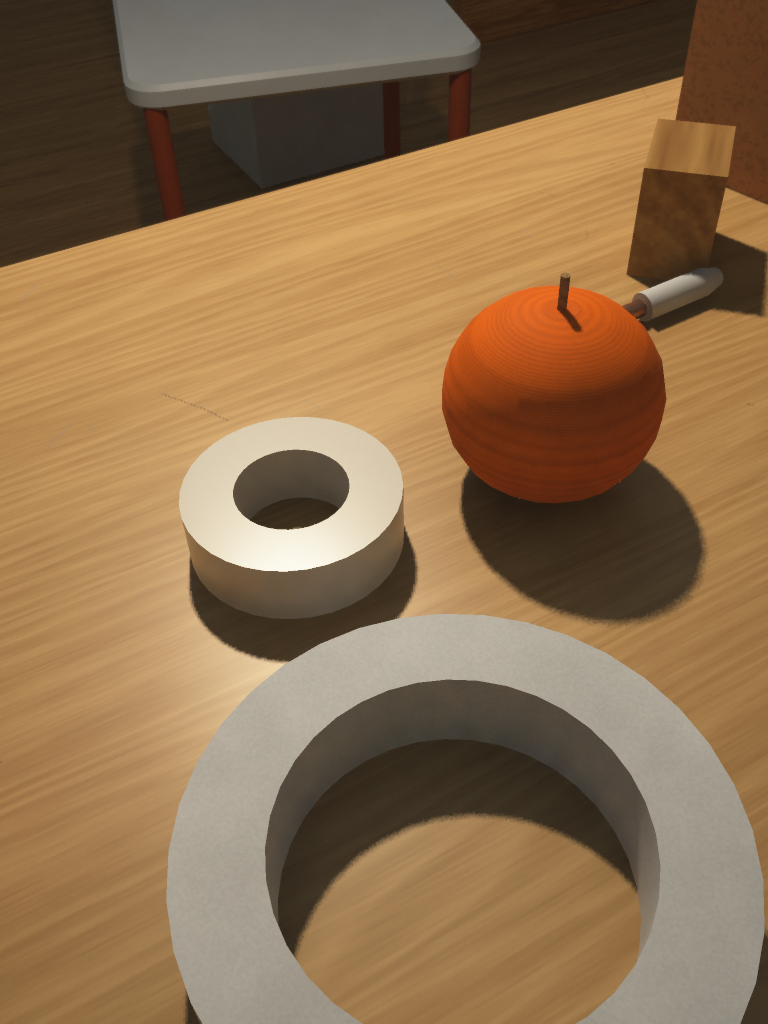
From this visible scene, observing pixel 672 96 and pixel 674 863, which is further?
pixel 672 96

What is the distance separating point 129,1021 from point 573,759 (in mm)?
106

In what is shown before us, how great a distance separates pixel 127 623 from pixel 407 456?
0.327ft

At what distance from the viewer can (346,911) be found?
0.684ft

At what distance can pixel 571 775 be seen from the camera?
22.7 centimetres

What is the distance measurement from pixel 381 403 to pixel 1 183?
193.5 cm

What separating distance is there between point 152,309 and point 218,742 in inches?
8.29

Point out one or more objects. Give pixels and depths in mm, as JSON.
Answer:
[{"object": "plug", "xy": [674, 293], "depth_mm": 354}]

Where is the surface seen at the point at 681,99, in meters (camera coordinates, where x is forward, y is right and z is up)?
(0.424, 0.127, 0.176)

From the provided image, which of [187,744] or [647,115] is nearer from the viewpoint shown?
[187,744]

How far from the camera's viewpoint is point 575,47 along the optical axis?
2422mm

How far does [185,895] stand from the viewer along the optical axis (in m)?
0.19

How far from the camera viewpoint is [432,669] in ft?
0.73

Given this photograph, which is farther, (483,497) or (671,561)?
(483,497)

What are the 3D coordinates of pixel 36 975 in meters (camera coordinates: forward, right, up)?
(0.201, -0.070, -0.094)

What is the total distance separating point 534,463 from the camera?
26.1 cm

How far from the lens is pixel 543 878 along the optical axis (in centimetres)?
21.2

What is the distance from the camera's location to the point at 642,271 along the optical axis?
37.7 centimetres
